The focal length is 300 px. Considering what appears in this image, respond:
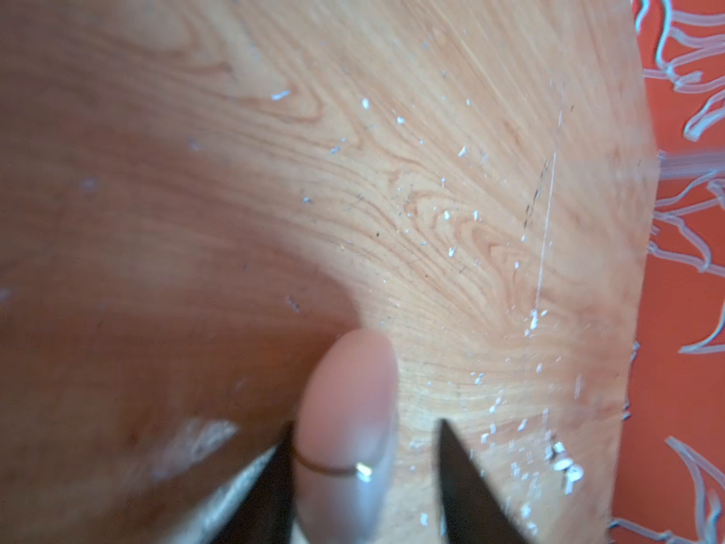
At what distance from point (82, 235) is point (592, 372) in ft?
1.606

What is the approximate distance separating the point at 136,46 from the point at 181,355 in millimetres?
68

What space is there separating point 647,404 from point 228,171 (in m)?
0.868

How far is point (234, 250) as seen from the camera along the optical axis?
0.278 ft

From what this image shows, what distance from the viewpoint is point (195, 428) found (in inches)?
3.29

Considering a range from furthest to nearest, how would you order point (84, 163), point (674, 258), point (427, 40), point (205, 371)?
point (674, 258), point (427, 40), point (205, 371), point (84, 163)

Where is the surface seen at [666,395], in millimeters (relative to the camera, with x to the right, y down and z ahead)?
(606, 230, 606)

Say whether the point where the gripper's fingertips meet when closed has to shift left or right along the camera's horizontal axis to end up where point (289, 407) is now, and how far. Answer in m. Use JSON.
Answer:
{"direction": "left", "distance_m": 0.024}

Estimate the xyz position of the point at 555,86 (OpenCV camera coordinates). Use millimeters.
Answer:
(143, -128, 219)

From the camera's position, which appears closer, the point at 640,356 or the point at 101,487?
the point at 101,487

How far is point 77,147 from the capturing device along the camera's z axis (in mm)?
62

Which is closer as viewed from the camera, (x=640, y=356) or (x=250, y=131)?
(x=250, y=131)

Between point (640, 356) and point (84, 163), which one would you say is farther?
point (640, 356)

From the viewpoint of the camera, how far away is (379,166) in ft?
0.381

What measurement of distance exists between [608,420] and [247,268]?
619mm

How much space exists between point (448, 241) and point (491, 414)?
12.2cm

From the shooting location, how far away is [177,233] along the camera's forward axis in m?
0.075

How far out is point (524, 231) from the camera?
0.208 meters

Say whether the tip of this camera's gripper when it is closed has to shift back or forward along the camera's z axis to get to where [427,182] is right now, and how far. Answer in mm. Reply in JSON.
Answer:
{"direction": "forward", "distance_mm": 40}

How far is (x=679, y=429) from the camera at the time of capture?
0.585 meters

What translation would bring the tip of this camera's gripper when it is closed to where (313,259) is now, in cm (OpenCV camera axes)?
(-1.7, -5.2, 0.6)

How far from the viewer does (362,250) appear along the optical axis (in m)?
0.115

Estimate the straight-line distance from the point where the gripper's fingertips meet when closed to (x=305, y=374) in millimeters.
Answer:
26

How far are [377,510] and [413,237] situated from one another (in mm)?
92

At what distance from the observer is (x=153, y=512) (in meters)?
0.079

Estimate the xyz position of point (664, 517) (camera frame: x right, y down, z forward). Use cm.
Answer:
(57.1, 43.4, 58.2)

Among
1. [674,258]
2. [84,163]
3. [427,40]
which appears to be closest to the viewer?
[84,163]
